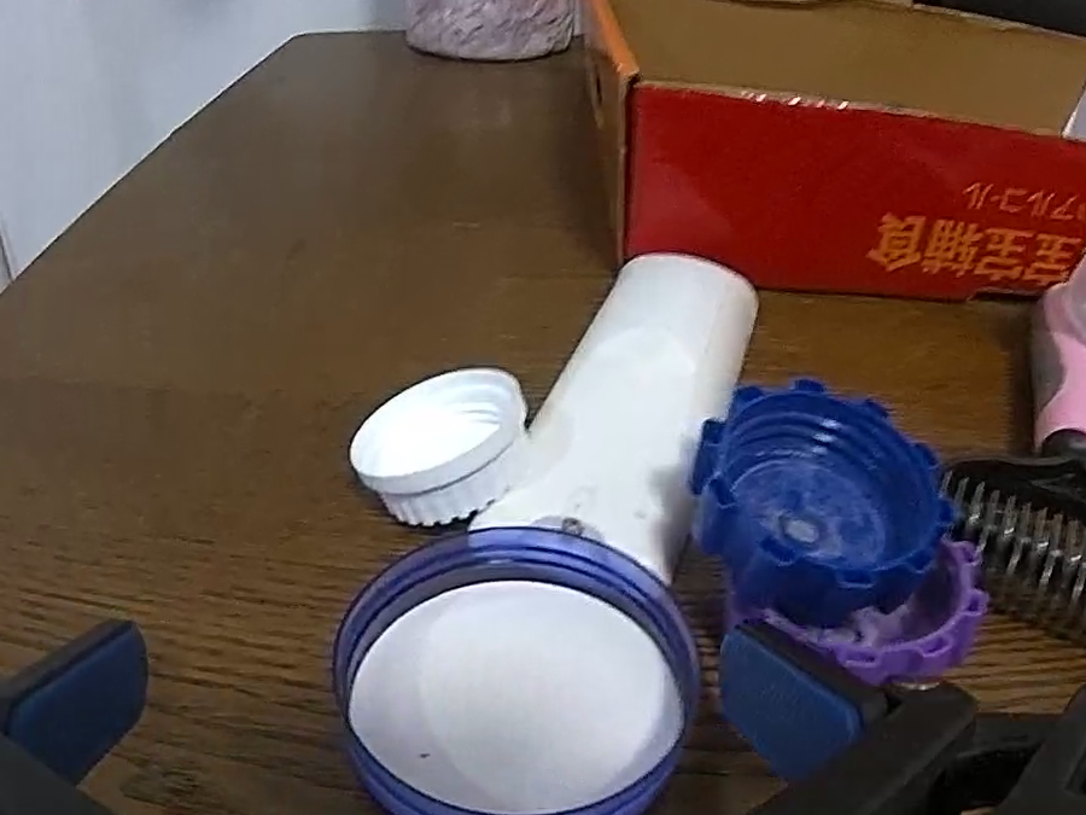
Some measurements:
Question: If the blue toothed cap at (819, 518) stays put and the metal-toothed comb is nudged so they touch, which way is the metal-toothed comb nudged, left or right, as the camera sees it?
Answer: left

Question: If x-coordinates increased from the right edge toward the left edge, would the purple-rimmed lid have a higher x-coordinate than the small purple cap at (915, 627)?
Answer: yes

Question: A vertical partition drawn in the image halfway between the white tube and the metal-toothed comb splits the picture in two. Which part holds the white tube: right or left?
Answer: left

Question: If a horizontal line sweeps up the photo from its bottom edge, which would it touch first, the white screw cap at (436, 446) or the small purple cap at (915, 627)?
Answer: the small purple cap

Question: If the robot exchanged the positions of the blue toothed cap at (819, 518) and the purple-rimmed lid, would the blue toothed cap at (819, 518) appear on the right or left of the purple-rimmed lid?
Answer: left

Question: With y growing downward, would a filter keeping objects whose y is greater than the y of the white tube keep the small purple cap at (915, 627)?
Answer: yes

